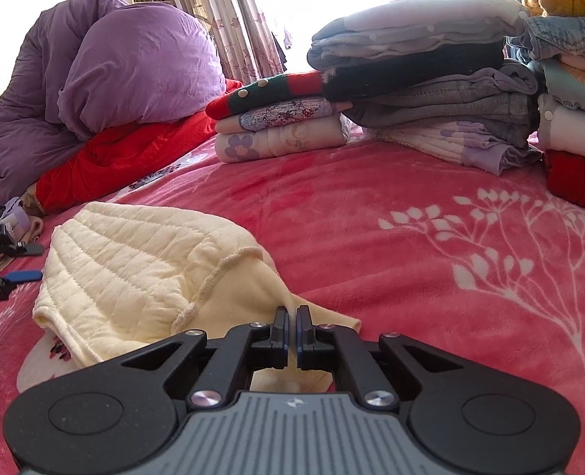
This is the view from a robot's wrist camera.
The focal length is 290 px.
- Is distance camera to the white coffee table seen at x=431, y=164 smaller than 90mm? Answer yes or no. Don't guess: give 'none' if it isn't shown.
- none
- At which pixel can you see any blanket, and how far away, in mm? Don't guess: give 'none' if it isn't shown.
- x=415, y=253, 189mm
